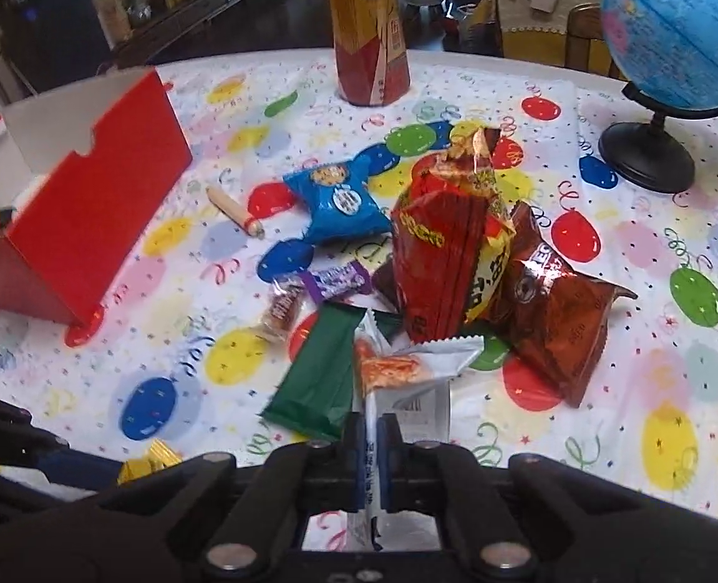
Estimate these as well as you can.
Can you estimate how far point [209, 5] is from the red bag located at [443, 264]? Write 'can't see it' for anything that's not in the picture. 3332 mm
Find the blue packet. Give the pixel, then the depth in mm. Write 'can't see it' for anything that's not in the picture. [340, 202], 307 mm
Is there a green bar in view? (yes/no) Yes
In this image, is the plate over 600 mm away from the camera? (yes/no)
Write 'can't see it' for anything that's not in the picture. can't see it
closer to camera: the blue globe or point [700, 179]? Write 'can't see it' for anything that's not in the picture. The blue globe
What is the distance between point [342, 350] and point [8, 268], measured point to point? 246 mm
